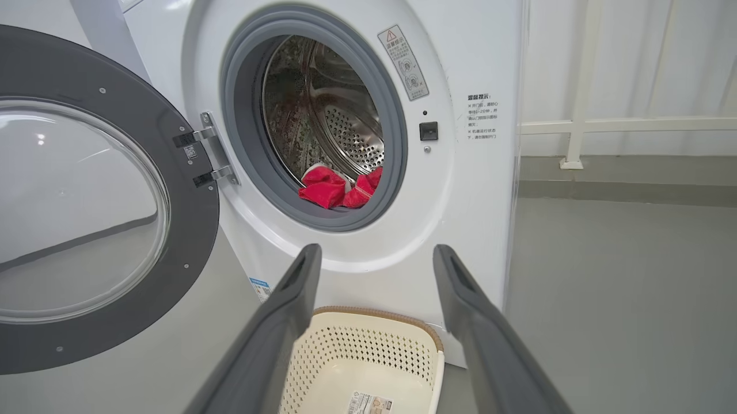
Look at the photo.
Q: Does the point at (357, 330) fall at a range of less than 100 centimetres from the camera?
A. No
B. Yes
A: B.
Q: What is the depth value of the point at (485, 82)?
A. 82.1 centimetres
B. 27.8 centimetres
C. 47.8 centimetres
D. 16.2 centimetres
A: B.
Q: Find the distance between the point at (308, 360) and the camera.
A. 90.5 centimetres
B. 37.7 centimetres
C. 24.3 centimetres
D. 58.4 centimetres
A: D.
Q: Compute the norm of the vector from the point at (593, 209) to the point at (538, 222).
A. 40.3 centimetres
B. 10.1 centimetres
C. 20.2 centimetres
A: C.
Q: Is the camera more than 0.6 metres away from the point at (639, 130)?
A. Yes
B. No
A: A.
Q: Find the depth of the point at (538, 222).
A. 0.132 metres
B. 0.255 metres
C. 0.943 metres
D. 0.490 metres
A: C.
